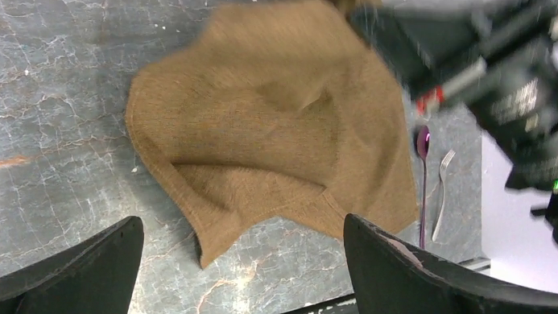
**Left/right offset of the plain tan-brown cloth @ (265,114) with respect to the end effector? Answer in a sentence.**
The off-center distance of the plain tan-brown cloth @ (265,114) from the gripper centerline is 2.4 cm right.

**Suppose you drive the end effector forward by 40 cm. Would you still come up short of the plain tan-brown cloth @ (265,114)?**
No.

